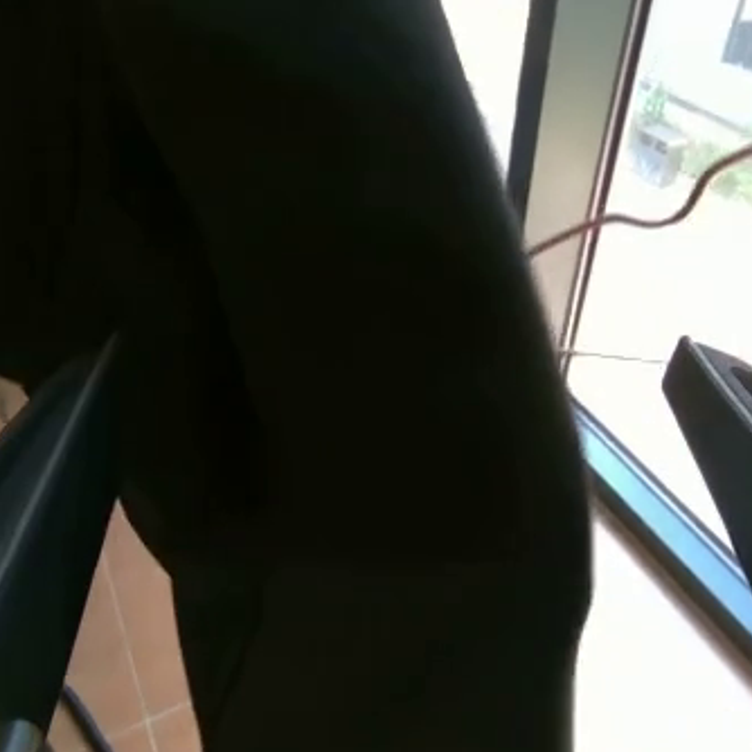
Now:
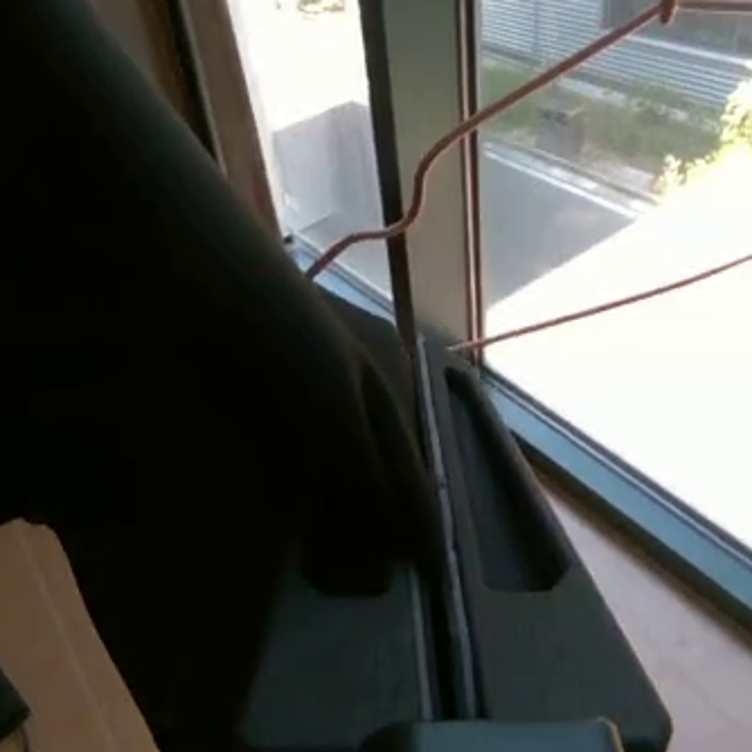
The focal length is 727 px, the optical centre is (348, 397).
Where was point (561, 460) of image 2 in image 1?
[635, 498]
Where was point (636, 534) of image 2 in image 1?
[700, 589]
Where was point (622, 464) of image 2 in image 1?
[697, 515]
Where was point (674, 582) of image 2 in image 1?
[732, 645]
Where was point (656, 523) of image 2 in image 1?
[723, 582]
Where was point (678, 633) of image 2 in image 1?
[729, 699]
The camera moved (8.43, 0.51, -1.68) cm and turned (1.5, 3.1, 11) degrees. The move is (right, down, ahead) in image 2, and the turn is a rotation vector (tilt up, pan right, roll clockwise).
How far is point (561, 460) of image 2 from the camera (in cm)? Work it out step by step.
In image 1: (635, 498)
Lens distortion: small
Without the rotation = (635, 498) rotated by (-1.5, -3.1, -11) degrees = (607, 463)
Disparity in x = 607 - 561 = 46 px
Pixels from centre = 607 - 348 = 259 px
Depth = (focal length · move right - pixels from centre · move ahead) / disparity = (727 · 8.43 - 259 · (-1.68)) / 46 = (6128.61 - (-435.12)) / 46 = 6563.73 / 46 = 142.7 cm
